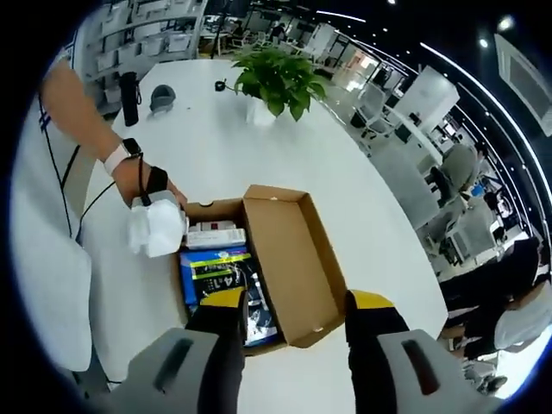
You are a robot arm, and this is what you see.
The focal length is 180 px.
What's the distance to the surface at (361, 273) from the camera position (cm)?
46.8 centimetres

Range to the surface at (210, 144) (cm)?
52.6 centimetres

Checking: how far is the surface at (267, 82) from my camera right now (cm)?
48.1 centimetres

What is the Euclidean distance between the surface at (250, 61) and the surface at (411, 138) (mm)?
2681 millimetres

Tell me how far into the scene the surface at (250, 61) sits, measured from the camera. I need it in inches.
17.6 inches

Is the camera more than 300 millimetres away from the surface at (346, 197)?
yes

